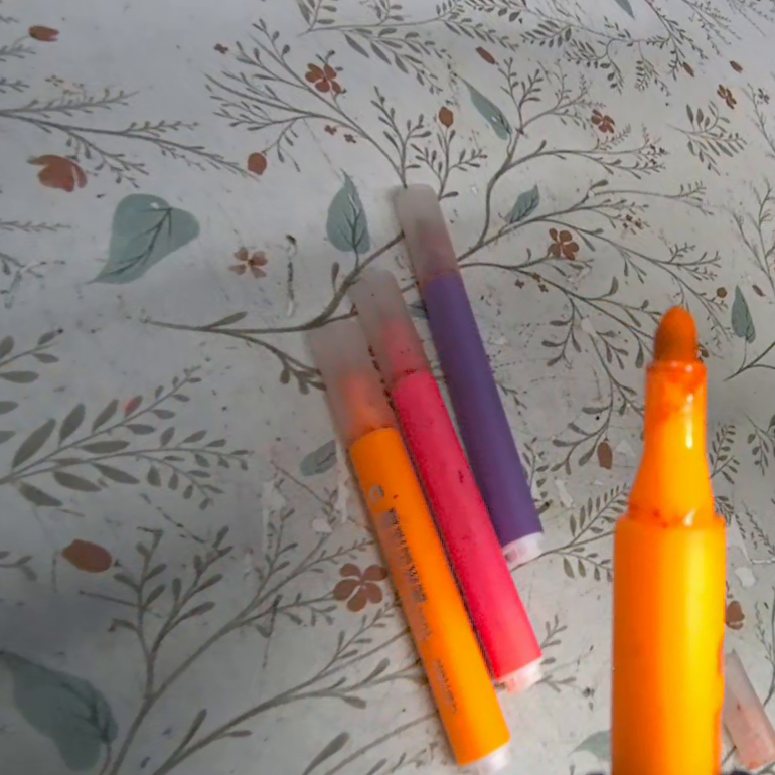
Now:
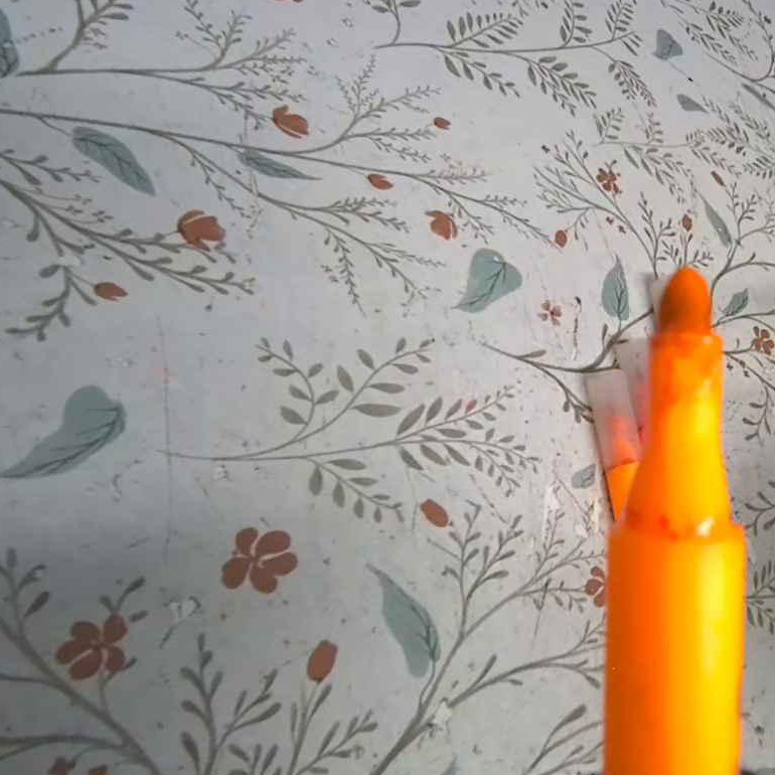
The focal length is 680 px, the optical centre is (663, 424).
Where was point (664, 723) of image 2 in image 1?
moved
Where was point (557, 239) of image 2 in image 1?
[250, 165]
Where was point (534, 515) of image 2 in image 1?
[249, 523]
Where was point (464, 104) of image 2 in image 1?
[79, 3]
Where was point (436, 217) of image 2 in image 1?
[47, 165]
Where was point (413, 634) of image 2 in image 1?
[69, 718]
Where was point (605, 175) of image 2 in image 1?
[319, 72]
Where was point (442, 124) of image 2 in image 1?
[44, 34]
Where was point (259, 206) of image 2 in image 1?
out of view
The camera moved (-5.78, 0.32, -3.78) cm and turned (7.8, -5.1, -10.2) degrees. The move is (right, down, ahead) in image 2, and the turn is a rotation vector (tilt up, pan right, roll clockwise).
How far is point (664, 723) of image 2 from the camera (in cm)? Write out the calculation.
Same point in image 1: it moved, so can't triangulate
Depth ≈ 6.7 cm
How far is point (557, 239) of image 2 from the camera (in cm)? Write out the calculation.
Same point in image 1: (250, 165)
Lens distortion: small, but non-square pixels can throw off triangulation
Depth ≈ 28.4 cm
